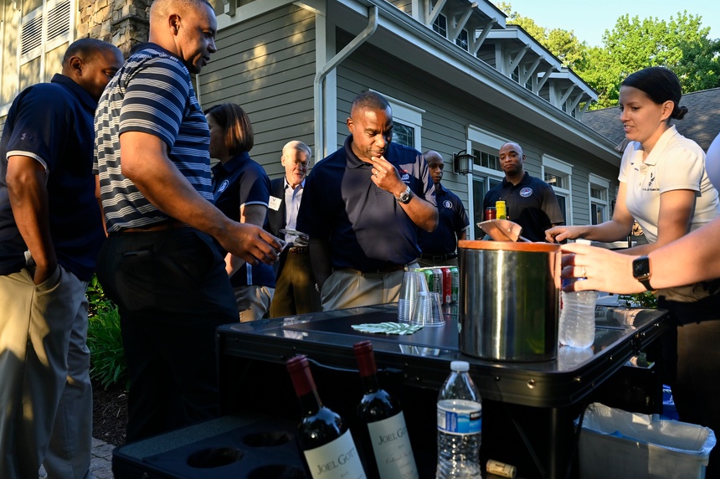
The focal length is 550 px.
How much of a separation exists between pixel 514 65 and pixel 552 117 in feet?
6.97

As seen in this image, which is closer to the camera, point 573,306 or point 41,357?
point 573,306

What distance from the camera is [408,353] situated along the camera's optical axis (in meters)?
1.30

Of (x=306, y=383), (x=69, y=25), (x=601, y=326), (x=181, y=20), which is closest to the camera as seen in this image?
(x=306, y=383)

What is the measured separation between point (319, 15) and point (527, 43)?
7.54m

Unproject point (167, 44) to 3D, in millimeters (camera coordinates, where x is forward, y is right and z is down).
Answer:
(2211, -771, -779)

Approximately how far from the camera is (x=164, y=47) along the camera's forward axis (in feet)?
7.26

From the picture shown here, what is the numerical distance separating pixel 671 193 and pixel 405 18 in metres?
5.41

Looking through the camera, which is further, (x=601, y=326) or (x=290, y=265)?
(x=290, y=265)

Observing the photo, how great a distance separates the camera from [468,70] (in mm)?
8304

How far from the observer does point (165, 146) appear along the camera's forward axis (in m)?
1.92

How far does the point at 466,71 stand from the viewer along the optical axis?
827 centimetres

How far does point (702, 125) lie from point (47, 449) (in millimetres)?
23249

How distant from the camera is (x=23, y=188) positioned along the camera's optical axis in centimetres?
238

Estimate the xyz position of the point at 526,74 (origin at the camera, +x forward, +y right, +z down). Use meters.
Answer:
(13.66, 4.19, -4.16)

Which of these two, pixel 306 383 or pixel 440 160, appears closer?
pixel 306 383

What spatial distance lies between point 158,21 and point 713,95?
25943 mm

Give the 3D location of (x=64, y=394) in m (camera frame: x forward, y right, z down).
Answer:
(2.73, -1.42, 0.75)

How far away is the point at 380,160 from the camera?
2.76 metres

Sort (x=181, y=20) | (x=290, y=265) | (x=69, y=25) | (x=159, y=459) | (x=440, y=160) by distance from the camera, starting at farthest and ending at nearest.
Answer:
(x=69, y=25), (x=440, y=160), (x=290, y=265), (x=181, y=20), (x=159, y=459)

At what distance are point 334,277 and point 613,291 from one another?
6.98 feet

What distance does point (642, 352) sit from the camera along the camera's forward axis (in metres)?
2.01

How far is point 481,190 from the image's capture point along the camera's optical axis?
33.4ft
